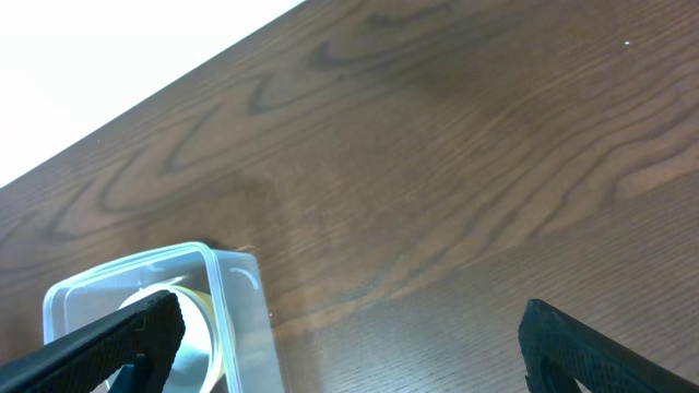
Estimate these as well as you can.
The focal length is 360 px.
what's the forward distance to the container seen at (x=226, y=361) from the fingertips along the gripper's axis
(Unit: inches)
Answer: 4.6
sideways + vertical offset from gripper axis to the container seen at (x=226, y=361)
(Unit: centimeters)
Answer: left by 9.1 and down by 15.5
